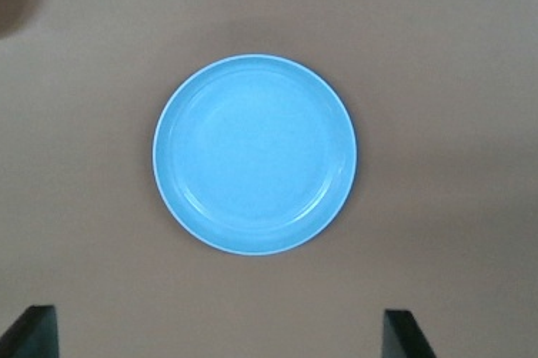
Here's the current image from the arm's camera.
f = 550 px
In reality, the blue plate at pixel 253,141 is 20.0 cm wide.
